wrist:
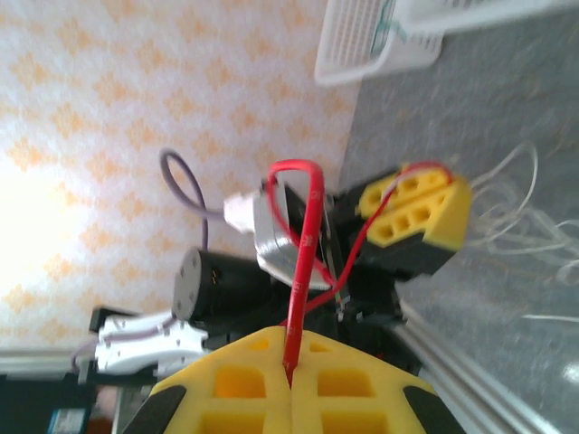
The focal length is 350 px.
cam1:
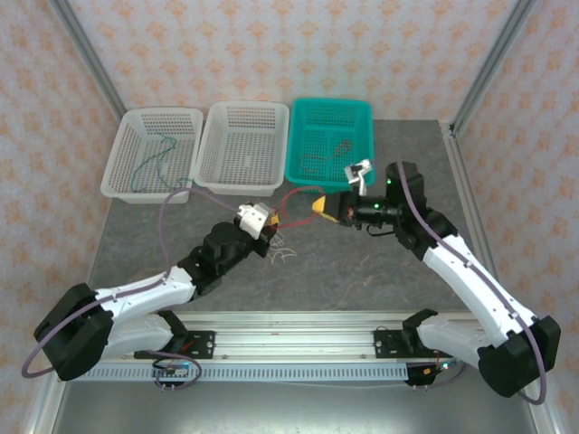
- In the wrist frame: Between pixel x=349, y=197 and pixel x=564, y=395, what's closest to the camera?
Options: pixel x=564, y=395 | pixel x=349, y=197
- pixel x=349, y=197
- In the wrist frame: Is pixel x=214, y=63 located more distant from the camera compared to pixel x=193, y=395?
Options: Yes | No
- Yes
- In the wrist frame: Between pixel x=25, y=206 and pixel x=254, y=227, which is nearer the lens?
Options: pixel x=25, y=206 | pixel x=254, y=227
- pixel x=254, y=227
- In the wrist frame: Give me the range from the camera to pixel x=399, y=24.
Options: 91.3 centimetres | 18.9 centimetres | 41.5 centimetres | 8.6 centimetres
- 41.5 centimetres
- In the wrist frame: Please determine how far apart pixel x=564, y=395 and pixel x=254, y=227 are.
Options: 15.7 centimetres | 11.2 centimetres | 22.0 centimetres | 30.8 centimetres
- 30.8 centimetres
